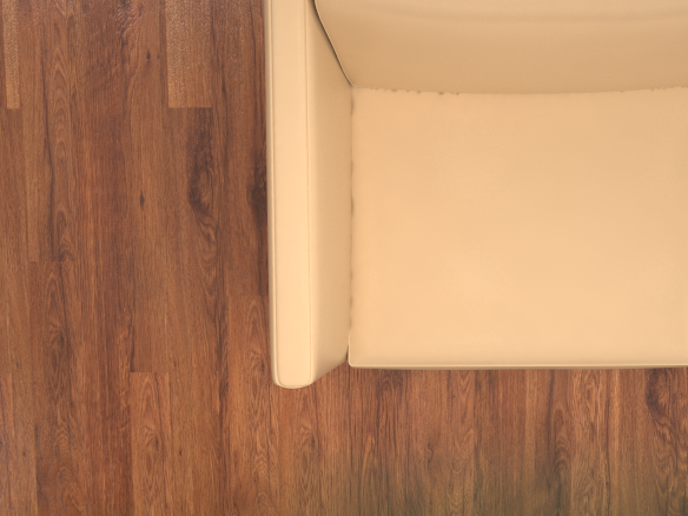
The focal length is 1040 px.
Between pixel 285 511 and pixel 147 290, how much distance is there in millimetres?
663

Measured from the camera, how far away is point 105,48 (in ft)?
8.71

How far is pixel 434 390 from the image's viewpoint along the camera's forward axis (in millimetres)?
2614

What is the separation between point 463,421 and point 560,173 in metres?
0.73

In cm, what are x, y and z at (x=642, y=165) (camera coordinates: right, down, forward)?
(62, -19, 220)

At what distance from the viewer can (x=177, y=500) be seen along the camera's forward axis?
2.63 meters

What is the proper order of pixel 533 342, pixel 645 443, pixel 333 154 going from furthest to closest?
pixel 645 443 → pixel 533 342 → pixel 333 154

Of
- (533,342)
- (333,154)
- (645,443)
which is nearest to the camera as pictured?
(333,154)

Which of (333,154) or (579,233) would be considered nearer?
(333,154)

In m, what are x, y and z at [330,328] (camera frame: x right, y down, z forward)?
(-0.03, 0.13, 1.97)

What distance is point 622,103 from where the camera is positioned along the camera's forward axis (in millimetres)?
2207

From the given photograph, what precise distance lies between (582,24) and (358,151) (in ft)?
1.88

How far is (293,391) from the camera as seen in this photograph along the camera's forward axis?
263cm

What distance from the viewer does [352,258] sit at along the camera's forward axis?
223cm

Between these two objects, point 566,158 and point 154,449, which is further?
point 154,449

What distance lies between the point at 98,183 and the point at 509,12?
1244 mm

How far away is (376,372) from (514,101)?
0.78 meters

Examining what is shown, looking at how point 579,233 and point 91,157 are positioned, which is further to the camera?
point 91,157

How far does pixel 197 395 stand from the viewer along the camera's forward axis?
8.65 ft

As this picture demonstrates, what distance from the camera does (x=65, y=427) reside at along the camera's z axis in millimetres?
2647

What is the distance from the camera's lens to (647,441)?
102 inches

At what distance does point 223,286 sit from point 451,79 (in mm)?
859

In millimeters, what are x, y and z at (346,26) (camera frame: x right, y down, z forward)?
(7, -403, 1894)
